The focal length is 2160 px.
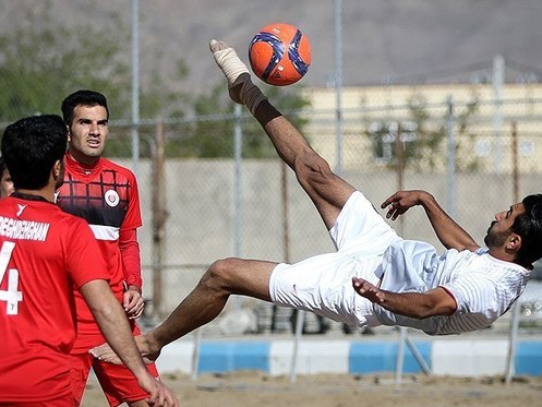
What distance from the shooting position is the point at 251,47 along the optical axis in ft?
47.0

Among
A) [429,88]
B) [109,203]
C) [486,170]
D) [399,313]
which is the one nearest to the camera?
[399,313]

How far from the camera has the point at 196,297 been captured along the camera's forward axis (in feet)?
42.2

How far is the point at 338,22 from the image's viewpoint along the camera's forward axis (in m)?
29.0

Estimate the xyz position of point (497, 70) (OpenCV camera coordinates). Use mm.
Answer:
(6963, -4084, 66425)

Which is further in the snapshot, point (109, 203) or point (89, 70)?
point (89, 70)

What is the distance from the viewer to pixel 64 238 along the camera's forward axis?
30.5 feet

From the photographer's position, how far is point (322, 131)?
3188 centimetres

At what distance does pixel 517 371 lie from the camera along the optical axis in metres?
24.3

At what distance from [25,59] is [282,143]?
2340 centimetres

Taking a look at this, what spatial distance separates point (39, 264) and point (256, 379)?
14.7 meters

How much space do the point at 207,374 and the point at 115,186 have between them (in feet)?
36.8

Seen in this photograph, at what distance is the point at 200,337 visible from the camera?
23462mm

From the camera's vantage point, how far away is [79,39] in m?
37.7

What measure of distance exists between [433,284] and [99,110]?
96.6 inches

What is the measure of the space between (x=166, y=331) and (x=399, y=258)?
1.49 meters

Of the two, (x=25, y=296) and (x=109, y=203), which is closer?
(x=25, y=296)

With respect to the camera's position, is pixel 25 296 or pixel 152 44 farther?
pixel 152 44

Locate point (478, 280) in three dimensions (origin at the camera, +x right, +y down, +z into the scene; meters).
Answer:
(1.15, 0.43, 12.05)

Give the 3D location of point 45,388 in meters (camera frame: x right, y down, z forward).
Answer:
(-0.98, 0.81, 9.38)

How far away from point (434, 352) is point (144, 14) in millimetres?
13130

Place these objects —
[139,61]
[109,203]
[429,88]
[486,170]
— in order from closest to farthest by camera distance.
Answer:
1. [109,203]
2. [139,61]
3. [486,170]
4. [429,88]

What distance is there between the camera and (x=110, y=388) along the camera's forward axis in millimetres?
13075
